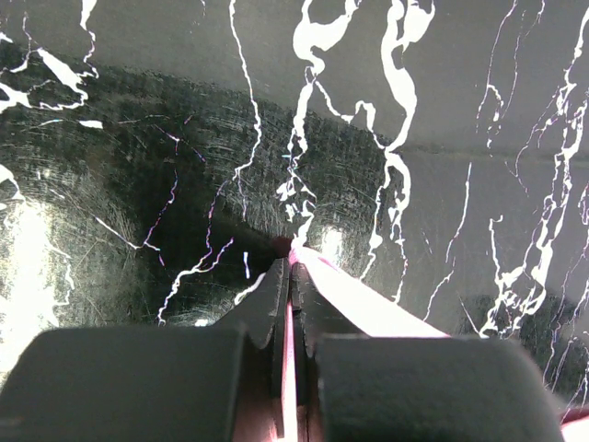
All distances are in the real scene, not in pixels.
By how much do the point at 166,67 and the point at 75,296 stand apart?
0.08 metres

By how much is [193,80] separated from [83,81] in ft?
0.11

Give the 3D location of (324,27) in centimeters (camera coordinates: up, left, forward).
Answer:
(7.5, -1.1, 13.5)

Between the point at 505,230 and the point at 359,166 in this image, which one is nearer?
the point at 359,166

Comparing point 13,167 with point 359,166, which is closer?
point 13,167

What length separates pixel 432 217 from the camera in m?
0.18

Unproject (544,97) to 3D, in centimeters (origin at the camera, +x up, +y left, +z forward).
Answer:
(7.0, -13.6, 19.4)

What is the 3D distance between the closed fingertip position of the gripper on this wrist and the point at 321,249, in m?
0.02

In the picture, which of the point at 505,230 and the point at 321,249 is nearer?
the point at 321,249

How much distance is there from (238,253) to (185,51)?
0.244 feet

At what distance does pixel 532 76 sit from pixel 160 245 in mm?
202

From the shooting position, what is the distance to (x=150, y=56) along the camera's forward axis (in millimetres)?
114

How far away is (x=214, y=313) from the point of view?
5.66 inches

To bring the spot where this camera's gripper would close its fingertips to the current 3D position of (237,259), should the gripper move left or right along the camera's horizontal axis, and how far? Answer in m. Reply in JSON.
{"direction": "left", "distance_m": 0.021}

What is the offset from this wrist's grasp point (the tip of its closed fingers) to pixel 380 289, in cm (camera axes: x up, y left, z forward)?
(-1.3, -4.4, 2.8)

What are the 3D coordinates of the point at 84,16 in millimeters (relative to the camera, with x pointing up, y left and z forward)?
(62, 63, 105)

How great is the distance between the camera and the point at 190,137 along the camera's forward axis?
12.5 cm

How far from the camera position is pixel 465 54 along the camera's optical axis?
0.542 feet

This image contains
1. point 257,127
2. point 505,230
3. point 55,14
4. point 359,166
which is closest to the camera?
point 55,14

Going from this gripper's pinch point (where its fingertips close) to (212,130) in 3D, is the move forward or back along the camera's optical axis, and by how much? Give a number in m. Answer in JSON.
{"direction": "back", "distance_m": 0.022}

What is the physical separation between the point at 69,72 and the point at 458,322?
0.714ft

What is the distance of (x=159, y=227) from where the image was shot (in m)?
0.13

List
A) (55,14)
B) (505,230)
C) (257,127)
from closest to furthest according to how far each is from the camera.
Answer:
(55,14) → (257,127) → (505,230)

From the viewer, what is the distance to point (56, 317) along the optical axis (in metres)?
0.12

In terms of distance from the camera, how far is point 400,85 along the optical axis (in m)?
0.15

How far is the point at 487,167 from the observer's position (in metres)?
0.19

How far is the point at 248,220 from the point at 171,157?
36 mm
